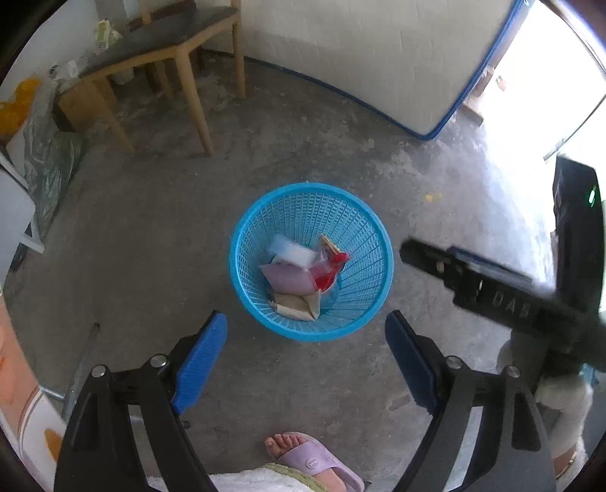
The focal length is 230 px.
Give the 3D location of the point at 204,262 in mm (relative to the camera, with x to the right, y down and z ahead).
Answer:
(-235, 19, 515)

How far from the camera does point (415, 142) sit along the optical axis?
0.711m

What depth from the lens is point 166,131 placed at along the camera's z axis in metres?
0.632

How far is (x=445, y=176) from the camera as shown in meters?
0.677

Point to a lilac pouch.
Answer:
[288,278]

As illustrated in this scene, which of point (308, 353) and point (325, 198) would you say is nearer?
point (325, 198)

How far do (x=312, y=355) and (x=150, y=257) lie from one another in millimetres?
463

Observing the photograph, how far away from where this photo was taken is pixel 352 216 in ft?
1.279

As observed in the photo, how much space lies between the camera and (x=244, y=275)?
0.342 m

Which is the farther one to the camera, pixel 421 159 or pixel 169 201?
pixel 421 159

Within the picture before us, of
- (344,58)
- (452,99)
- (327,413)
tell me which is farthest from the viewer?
(344,58)

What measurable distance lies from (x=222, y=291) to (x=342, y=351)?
11.85 inches

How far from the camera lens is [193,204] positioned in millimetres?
557

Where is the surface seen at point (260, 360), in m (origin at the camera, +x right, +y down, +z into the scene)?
(-0.092, 0.229, 0.458)

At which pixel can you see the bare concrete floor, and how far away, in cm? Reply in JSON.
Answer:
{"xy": [152, 246], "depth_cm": 51.2}

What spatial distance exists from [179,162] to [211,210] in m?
0.223

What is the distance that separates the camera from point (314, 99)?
2.387 feet

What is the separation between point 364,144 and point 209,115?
1.793 feet

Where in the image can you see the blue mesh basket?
(311, 261)

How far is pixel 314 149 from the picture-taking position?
0.644 metres
